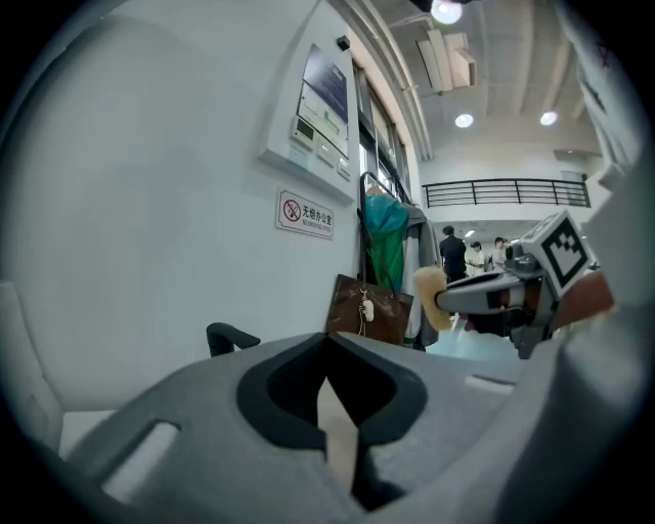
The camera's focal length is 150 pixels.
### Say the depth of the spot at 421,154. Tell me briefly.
Approximately 430.5 cm.

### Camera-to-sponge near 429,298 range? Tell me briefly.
Approximately 18.0 cm.

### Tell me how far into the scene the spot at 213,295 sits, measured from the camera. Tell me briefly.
Somewhere near 27.5 cm.

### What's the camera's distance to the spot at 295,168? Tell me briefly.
Maybe 40.2 cm.

